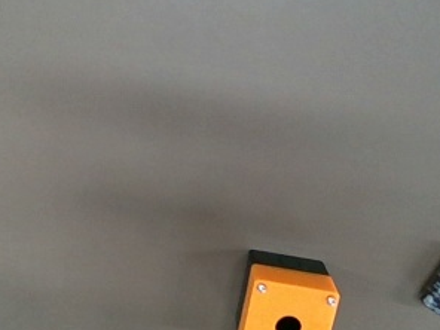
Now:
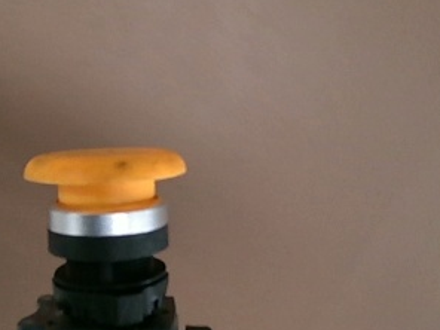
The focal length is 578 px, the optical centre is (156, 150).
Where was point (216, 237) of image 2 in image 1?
[70, 43]
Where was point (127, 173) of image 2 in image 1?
out of view
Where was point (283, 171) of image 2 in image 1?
out of view
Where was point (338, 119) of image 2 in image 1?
out of view
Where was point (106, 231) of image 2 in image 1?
out of view
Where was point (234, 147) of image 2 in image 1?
out of view
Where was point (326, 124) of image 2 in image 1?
out of view
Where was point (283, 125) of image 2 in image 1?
out of view
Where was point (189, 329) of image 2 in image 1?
on the gripper
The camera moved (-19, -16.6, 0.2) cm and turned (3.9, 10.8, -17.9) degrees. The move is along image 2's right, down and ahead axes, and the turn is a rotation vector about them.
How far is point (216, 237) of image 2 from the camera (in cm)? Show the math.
In image 1: (70, 43)
Lens distortion: small
Without the rotation = (70, 43) rotated by (-3.9, -10.8, 17.9) degrees = (-10, 40)
Shift in x = -10 - 216 = -226 px
Pixels from centre = -10 - 156 = -166 px
Depth = (focal length · move right - pixels from centre · move ahead) / shift = (578 · (-19) - (-166) · 0.2) / (-226) = (-10982 - (-33.2)) / (-226) = -10948.8 / (-226) = 48.4 cm
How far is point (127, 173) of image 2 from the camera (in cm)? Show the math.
In image 1: out of view, so can't triangulate
Depth ≈ 13.4 cm
